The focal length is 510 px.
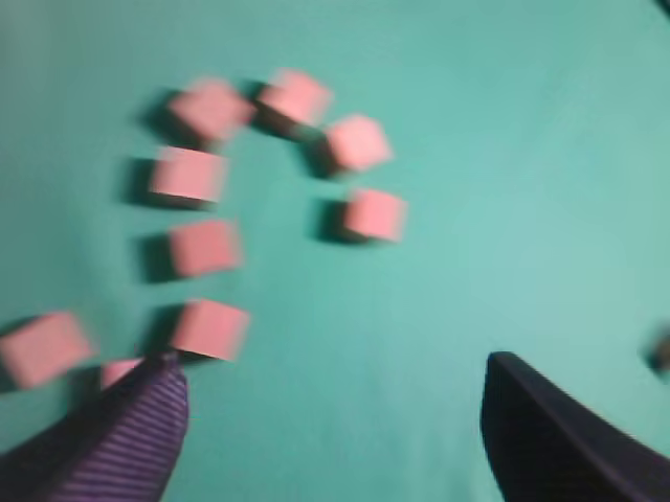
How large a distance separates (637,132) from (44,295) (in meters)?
0.473

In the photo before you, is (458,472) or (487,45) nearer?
(458,472)

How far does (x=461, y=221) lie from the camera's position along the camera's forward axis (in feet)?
1.283

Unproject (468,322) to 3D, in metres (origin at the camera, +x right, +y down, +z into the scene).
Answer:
(0.096, 0.066, 0.378)

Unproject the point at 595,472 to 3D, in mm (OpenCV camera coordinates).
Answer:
(36, 34, 73)

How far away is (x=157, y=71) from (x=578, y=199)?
336 millimetres

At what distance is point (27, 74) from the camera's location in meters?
0.321

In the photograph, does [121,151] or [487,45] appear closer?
[121,151]

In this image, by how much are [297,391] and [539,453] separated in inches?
10.29

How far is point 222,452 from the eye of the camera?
0.316m

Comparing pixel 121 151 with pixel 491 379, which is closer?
pixel 491 379

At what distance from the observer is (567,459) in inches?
3.18

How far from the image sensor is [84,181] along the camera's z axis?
0.319 m

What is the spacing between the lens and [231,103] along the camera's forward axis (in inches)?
13.40

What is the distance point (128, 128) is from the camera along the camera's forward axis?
13.08 inches

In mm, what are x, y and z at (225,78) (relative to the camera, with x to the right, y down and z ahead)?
(-77, -106, 356)

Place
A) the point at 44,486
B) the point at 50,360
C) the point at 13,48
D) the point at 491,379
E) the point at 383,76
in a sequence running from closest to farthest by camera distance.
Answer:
the point at 44,486, the point at 491,379, the point at 50,360, the point at 13,48, the point at 383,76

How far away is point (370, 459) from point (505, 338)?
0.434 feet

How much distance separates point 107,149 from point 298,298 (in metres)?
0.155

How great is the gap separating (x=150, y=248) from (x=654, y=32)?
477 millimetres

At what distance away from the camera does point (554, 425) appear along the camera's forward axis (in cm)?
8.6

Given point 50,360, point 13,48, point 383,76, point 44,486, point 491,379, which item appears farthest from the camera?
point 383,76

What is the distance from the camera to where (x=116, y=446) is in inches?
3.27
